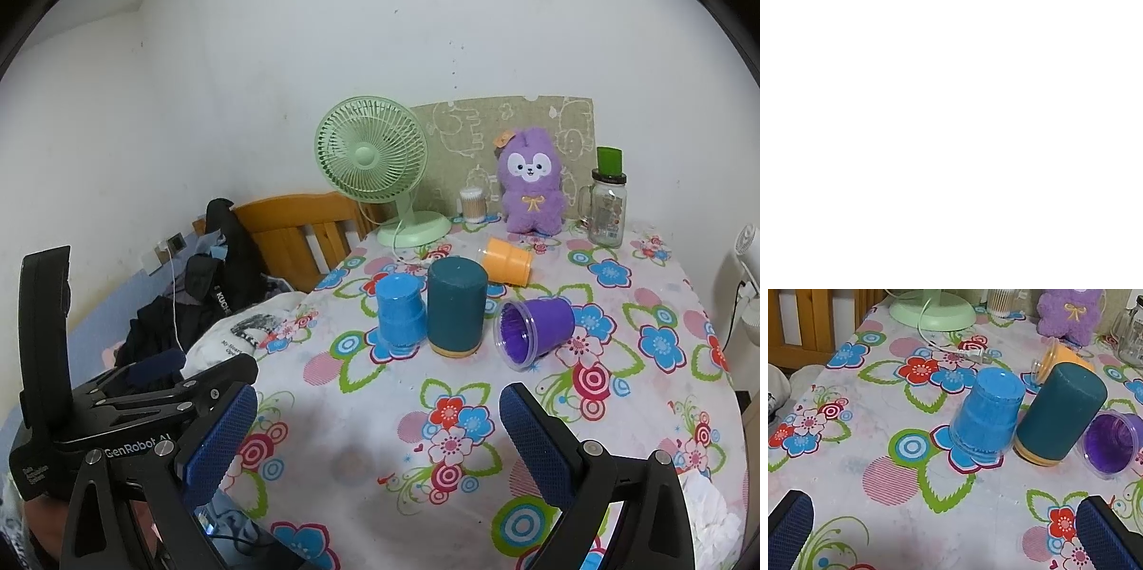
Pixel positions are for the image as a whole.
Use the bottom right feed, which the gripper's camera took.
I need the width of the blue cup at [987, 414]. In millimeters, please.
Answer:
Approximately 62 mm.
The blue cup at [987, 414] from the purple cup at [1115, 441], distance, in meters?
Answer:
About 0.175 m.
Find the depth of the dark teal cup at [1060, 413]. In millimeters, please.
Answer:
It's about 294 mm away.
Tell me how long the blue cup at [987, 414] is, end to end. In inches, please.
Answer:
My estimate is 4.0 in.
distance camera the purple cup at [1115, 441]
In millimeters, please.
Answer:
348 mm.
